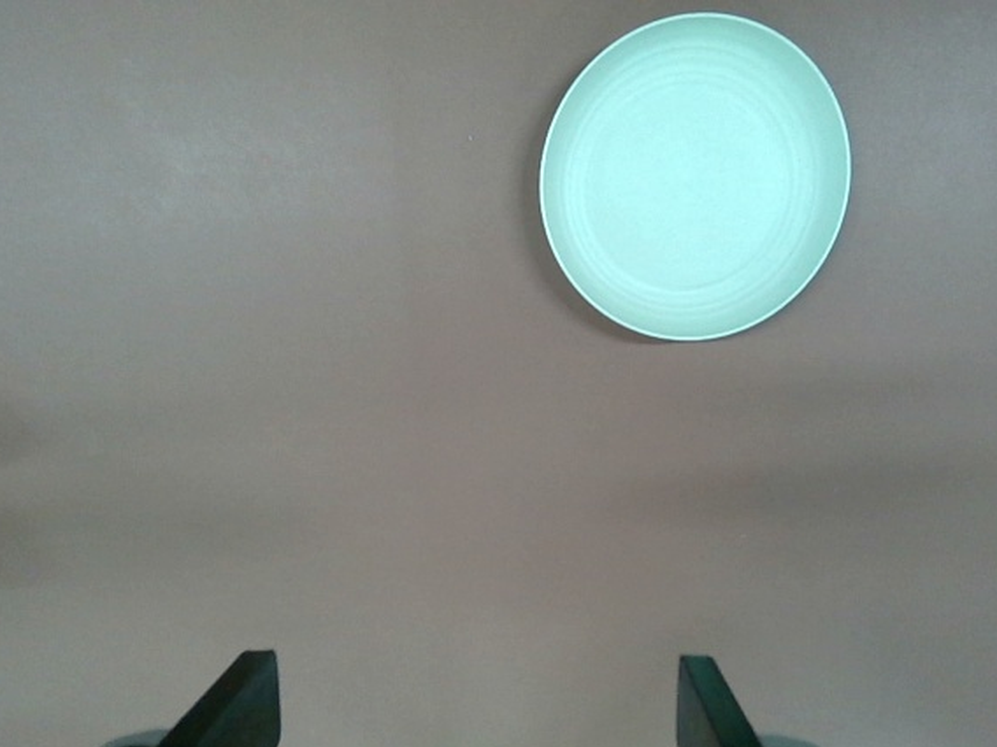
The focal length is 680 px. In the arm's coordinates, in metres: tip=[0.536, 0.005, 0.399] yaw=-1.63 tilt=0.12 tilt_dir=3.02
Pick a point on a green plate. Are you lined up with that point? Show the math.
Green plate: at (695, 172)
Where the gripper would land: (514, 381)
Offset right in the image ≈ 0.140 m
Offset up in the image ≈ 0.160 m
Image right, in the arm's axes = (cos(yaw), sin(yaw)) = (cos(-1.63), sin(-1.63)) = (-0.059, -0.998)
Image up, in the arm's axes = (-sin(yaw), cos(yaw)) = (0.998, -0.059)
Move = offset right · image right + offset up · image up = 0.140 · (-0.059, -0.998) + 0.160 · (0.998, -0.059) = (0.151, -0.149) m
Target = tip + move = (0.536, 0.005) + (0.151, -0.149) = (0.687, -0.144) m
Distance to move = √(0.151² + (-0.149)²) = 0.212 m
Lined up (within 0.02 m)? 0.212 ≥ 0.02, so no
